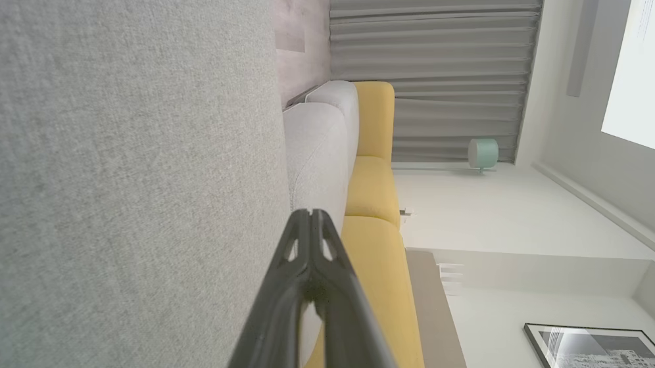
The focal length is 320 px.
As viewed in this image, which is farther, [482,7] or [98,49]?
[482,7]

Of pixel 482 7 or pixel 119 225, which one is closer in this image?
pixel 119 225

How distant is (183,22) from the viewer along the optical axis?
17.6 centimetres

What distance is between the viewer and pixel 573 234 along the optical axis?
7.193 ft

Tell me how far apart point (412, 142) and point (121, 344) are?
379.8 centimetres

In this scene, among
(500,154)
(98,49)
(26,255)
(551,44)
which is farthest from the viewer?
(500,154)

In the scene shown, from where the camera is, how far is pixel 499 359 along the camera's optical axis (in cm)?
158.9

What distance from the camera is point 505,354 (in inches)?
63.46

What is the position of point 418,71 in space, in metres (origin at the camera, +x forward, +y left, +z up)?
(3.470, -0.952, 1.185)

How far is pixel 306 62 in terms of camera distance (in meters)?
2.286

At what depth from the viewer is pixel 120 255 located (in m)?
0.133

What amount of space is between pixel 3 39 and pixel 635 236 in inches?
117.92

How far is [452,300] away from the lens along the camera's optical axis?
1982mm

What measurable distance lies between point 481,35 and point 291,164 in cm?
334.1

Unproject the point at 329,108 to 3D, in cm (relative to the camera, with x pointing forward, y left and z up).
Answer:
(149.4, -0.6, 34.6)

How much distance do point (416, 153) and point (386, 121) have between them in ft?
3.664

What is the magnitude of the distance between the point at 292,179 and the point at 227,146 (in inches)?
17.75

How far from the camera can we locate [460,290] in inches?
82.02

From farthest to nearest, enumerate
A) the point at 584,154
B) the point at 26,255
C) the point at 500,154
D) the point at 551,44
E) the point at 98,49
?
1. the point at 500,154
2. the point at 551,44
3. the point at 584,154
4. the point at 98,49
5. the point at 26,255

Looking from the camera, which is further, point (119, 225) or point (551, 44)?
point (551, 44)

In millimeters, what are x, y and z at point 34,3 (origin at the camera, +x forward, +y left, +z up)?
(97, 96, 60)

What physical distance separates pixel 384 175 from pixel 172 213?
2.319 meters

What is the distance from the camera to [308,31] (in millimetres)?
2300
